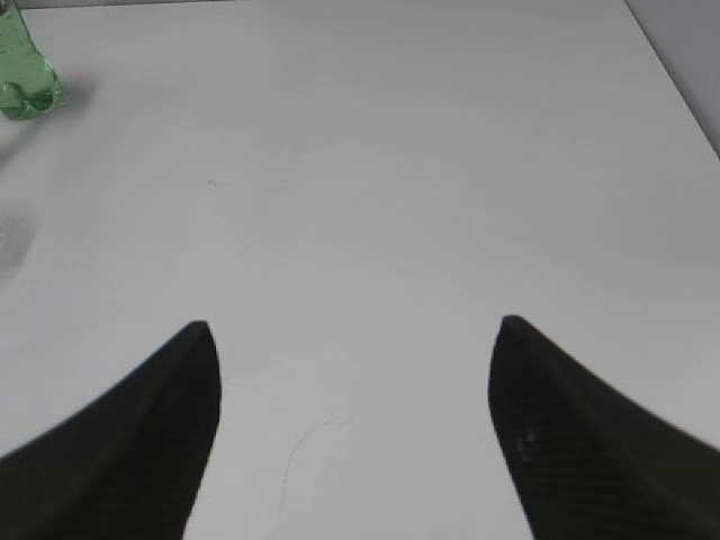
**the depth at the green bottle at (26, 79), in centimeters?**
43.1 cm.

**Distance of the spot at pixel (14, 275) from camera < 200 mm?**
No.

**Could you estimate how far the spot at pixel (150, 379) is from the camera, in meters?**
Its depth is about 0.091 m.

